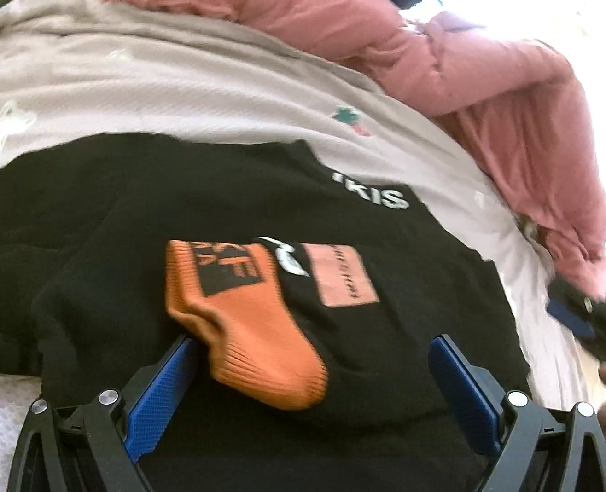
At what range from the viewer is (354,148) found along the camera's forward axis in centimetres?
28.8

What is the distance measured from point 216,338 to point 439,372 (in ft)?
0.288

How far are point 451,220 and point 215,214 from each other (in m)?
0.294

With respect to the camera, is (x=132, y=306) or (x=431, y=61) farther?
(x=431, y=61)

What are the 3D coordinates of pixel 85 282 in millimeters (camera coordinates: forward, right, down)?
(92, -91, 14)

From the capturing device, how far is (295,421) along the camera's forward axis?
0.347 feet

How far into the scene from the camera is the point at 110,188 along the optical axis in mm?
128

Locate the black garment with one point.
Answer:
(229, 207)

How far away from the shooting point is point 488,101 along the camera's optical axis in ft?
1.481

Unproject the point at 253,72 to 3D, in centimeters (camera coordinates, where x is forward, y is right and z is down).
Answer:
(30.3, -6.2, -21.7)

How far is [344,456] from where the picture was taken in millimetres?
103

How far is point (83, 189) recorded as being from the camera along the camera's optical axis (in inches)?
4.65

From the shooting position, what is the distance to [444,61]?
37.2cm

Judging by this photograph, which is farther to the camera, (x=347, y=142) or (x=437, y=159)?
(x=437, y=159)

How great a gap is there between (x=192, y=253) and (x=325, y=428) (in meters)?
0.098

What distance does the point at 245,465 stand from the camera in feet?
0.280

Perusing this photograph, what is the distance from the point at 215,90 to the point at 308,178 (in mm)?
134

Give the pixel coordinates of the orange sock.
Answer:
(238,309)

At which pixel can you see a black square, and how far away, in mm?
(227, 269), 122 mm

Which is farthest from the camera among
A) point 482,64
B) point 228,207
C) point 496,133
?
point 496,133
